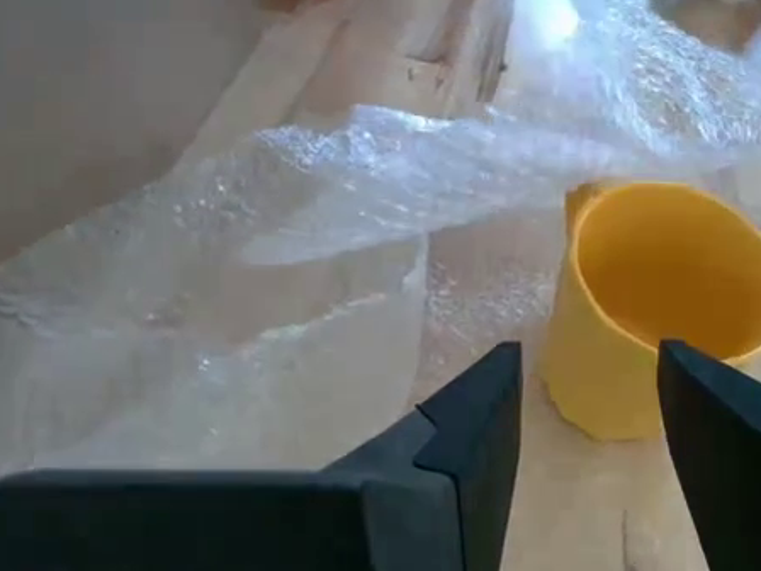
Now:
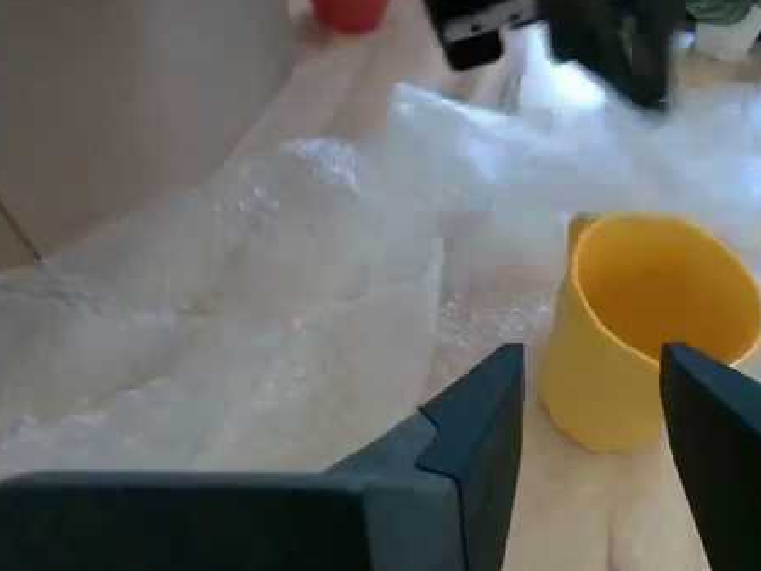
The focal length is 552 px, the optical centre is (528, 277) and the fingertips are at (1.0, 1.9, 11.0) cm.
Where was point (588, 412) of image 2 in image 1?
[594, 400]
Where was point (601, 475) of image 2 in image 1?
[610, 466]
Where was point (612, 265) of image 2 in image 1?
[616, 244]
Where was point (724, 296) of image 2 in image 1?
[741, 272]
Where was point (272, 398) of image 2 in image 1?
[259, 404]
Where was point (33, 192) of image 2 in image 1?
out of view
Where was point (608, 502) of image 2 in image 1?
[620, 495]
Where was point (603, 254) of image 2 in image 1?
[606, 232]
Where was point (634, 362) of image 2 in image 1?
[639, 352]
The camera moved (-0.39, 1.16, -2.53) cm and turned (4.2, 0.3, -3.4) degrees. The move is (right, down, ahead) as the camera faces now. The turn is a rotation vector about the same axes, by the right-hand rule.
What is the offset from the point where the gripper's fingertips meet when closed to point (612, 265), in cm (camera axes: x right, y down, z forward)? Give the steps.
In image 1: (616, 244)
Lens distortion: small
With the camera's turn undone = (616, 244) rotated by (-4.2, -0.3, 3.4) degrees = (614, 290)
Disparity in y = 290 - 265 = 25 px
Pixels from centre = 290 - 277 = 13 px
Depth = (focal length × move down - pixels from centre × move ahead) / disparity = (552 × 1.16 - 13 × (-2.53)) / 25 = (640.32 - (-32.89)) / 25 = 673.21 / 25 = 26.9 cm
Right of the camera = (x - centre x) × depth / focal length = (612 - 528) × 26.9 / 552 = 4.1 cm
Down from the camera = (y - centre y) × depth / focal length = (265 - 277) × 26.9 / 552 = -0.6 cm
From the fingertips = (right, down, depth) - fingertips = (4.1, -0.6, 26.9) - (1.0, 1.9, 11.0) = (3.1, -2.5, 15.9) cm
If I closed now, would that point be between the fingertips? no
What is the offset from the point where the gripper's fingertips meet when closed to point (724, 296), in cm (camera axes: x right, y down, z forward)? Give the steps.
In image 1: (741, 272)
Lens distortion: small
With the camera's turn undone = (741, 272) rotated by (-4.2, -0.3, 3.4) degrees = (737, 325)
Disparity in y = 325 - 296 = 29 px
Pixels from centre = 325 - 277 = 48 px
Depth = (focal length × move down - pixels from centre × move ahead) / disparity = (552 × 1.16 - 48 × (-2.53)) / 29 = (640.32 - (-121.44)) / 29 = 761.76 / 29 = 26.3 cm
Right of the camera = (x - centre x) × depth / focal length = (724 - 528) × 26.3 / 552 = 9.3 cm
Down from the camera = (y - centre y) × depth / focal length = (296 - 277) × 26.3 / 552 = 0.9 cm
From the fingertips = (right, down, depth) - fingertips = (9.3, 0.9, 26.3) - (1.0, 1.9, 11.0) = (8.3, -1.0, 15.3) cm
If I closed now, would that point be between the fingertips? no
